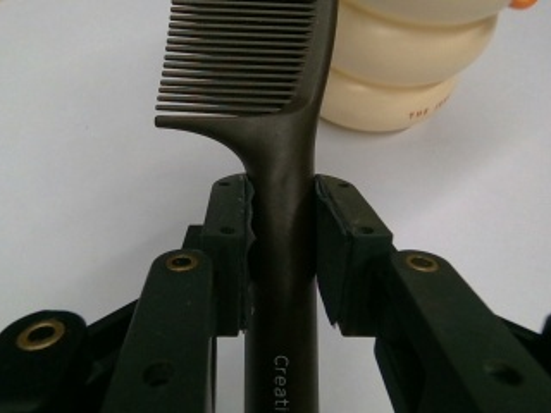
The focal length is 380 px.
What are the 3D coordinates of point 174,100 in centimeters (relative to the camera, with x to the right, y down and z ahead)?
(-2.5, -2.7, 9.3)

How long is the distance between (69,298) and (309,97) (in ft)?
0.401

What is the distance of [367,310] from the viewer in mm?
82

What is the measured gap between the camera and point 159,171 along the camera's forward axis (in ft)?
0.592

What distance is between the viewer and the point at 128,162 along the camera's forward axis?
0.591 feet

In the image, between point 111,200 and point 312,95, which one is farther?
point 111,200

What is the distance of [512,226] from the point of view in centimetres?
19.5

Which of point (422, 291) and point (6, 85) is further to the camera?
point (6, 85)

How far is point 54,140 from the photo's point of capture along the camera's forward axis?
0.181m

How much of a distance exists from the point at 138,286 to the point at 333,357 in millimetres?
84

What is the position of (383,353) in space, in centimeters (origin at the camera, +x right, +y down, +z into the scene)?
(2.1, 2.9, 7.5)

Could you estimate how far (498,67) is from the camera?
0.850 feet

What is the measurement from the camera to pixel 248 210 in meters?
0.089

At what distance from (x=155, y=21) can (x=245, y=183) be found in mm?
191

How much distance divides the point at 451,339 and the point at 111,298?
132mm

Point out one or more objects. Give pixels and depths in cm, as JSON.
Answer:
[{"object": "dark comb", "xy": [269, 104], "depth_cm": 9.4}]

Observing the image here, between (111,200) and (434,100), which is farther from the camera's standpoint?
(434,100)

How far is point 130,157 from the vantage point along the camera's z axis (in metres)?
0.182
